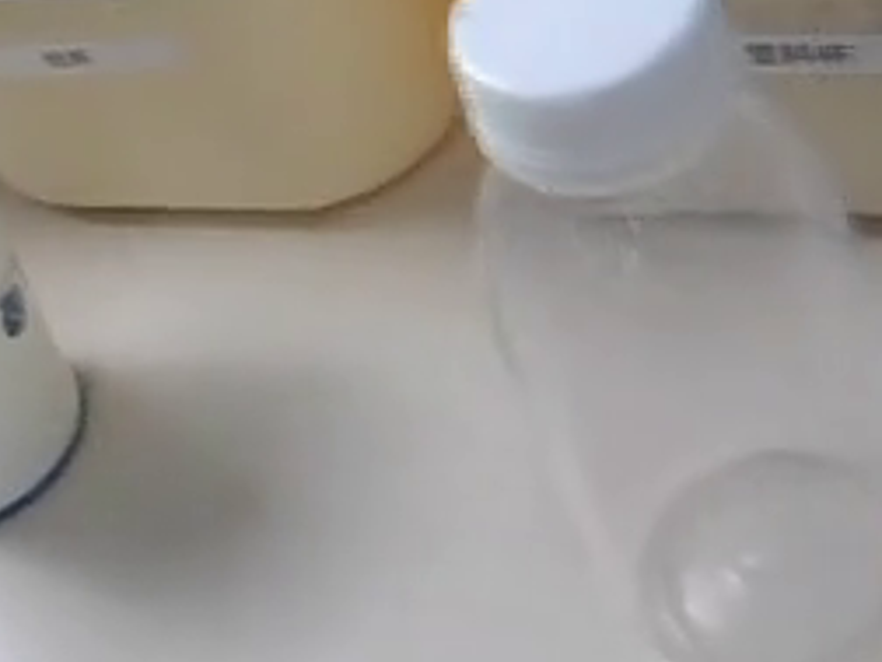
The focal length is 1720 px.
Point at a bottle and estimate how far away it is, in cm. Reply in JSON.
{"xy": [663, 225], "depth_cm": 25.3}
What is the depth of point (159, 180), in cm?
46.4
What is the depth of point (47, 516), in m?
0.420
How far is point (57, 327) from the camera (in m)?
0.467
